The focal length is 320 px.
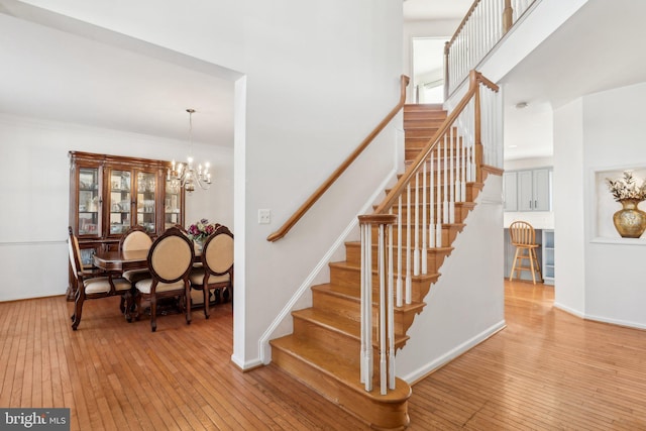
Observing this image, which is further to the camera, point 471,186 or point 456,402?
point 471,186

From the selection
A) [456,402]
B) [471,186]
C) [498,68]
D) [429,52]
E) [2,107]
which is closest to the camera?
[456,402]

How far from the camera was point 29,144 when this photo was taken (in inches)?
187

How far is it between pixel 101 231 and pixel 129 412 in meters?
3.96

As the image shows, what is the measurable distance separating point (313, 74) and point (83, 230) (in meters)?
4.37

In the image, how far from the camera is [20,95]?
3.88 metres

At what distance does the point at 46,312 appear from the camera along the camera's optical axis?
4055 mm

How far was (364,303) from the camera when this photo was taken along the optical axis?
1.87 meters

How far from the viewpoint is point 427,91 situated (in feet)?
24.7

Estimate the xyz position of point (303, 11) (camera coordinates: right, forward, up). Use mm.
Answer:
(-177, 2865, 1835)

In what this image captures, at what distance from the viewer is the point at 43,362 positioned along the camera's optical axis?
2.55m

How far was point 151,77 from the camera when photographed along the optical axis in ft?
11.3

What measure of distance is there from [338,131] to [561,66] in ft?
7.37

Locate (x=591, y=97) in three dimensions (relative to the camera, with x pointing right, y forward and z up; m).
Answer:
(3.18, 3.76, 1.40)

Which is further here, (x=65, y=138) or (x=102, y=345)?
(x=65, y=138)

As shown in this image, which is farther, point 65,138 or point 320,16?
point 65,138

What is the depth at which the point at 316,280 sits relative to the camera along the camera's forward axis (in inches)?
114

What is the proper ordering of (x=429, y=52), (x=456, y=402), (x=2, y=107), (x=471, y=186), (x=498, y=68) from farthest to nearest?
(x=429, y=52) > (x=2, y=107) > (x=498, y=68) > (x=471, y=186) > (x=456, y=402)

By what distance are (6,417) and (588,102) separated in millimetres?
5932

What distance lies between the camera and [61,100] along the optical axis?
4.05m

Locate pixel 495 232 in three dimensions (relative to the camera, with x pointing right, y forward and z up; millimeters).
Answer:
(1744, 3225, -174)

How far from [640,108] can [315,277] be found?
156 inches

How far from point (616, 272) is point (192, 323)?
15.8 feet
